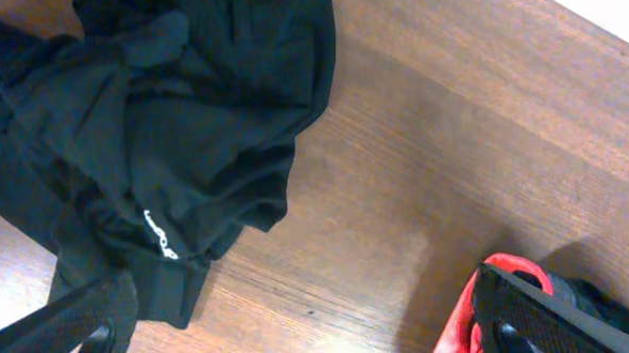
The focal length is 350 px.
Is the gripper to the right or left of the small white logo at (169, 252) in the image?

Right

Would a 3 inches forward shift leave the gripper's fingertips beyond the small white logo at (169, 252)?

No

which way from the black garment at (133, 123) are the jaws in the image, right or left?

Right

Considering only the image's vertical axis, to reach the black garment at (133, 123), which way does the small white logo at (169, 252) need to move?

Up

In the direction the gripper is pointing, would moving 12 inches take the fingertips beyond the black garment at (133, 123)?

Yes

